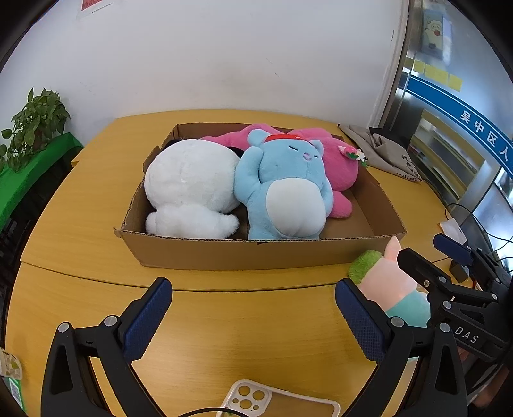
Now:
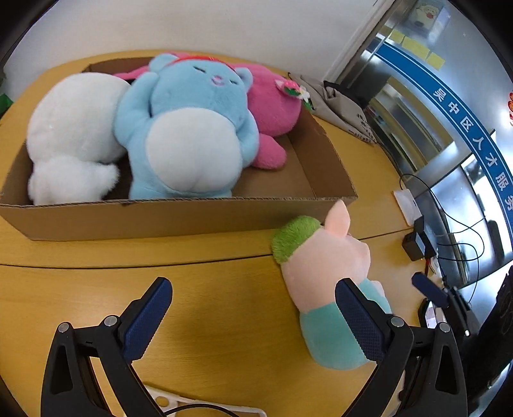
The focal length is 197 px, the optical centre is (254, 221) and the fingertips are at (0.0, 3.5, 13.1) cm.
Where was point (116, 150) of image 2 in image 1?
[232, 204]
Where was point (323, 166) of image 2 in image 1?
[380, 211]
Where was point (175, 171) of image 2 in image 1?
[287, 222]
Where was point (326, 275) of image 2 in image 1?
[388, 292]
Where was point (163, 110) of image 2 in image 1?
[273, 178]
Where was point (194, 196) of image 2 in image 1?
[300, 239]
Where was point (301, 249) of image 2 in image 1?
[370, 272]
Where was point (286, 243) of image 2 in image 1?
[359, 269]
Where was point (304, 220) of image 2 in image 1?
[370, 253]
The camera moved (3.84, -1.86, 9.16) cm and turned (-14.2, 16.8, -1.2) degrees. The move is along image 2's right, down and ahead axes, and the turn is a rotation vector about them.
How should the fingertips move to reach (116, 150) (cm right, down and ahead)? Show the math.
Match in image 1: (232, 204)
Lens distortion: too large to triangulate
Depth by eye ≈ 16.5 cm
Right of the camera ≈ -14.9 cm
Down from the camera ≈ -7.6 cm
From the fingertips = (right, down, depth) − fingertips = (-14.9, -7.6, 16.5) − (0.0, 3.5, 13.1) = (-14.9, -11.1, 3.4) cm
If I closed now, would that point be between the fingertips? no
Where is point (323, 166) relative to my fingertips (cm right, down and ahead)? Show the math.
Match in image 1: (380, 211)
Lens distortion: too large to triangulate
Depth by eye ≈ 30.0 cm
Right of the camera ≈ 11.4 cm
Down from the camera ≈ -9.0 cm
From the fingertips = (right, down, depth) − fingertips = (11.4, -9.0, 30.0) − (0.0, 3.5, 13.1) = (11.4, -12.5, 16.9) cm
If I closed now, would that point be between the fingertips? no
